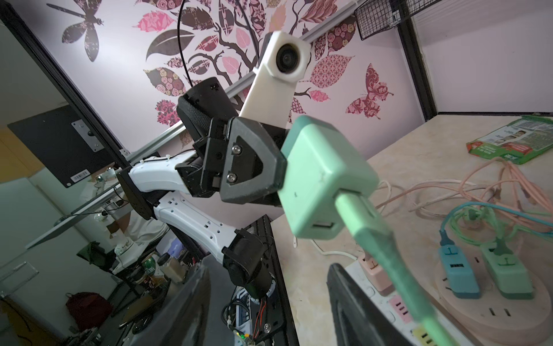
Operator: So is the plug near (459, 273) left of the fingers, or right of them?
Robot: Right
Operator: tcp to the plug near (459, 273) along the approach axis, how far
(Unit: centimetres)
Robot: 9.1 centimeters
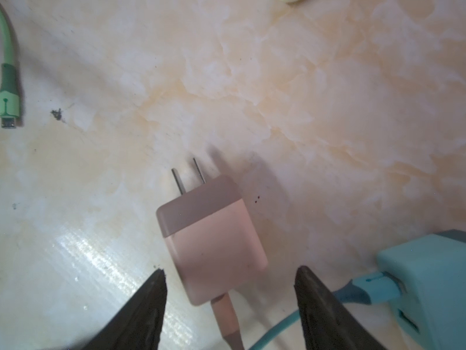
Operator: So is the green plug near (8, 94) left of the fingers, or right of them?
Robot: Left
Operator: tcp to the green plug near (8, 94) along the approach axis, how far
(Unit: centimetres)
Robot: 6.8 centimeters
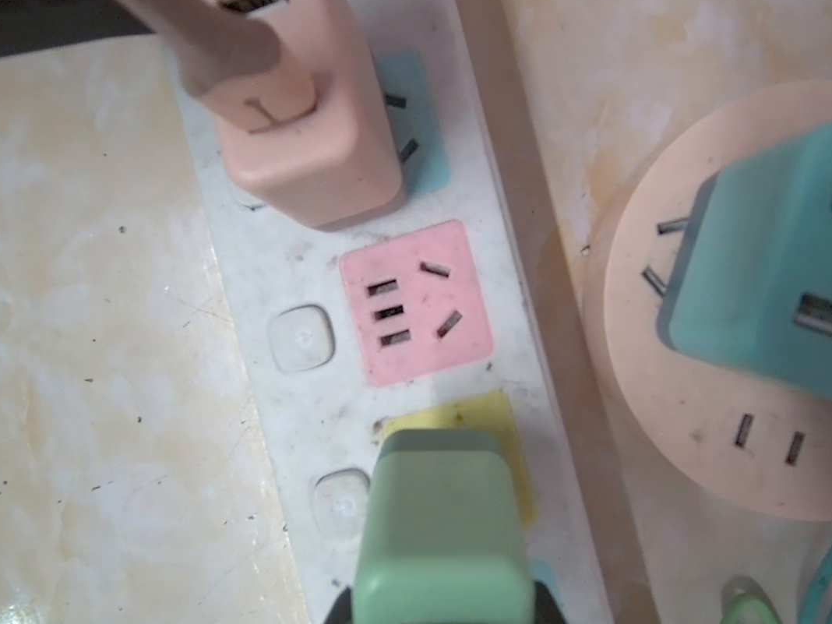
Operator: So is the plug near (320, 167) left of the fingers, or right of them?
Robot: Left
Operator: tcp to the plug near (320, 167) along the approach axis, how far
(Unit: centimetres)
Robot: 2.9 centimeters
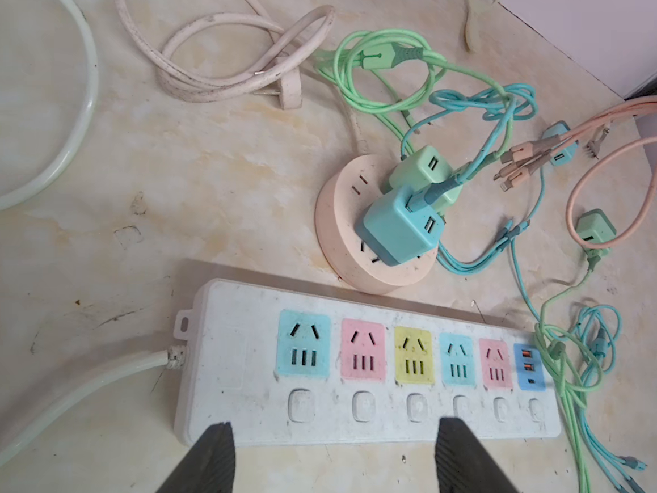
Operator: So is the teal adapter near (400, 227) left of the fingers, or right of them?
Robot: Right
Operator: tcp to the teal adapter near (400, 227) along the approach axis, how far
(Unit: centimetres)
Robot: 15.4 centimeters
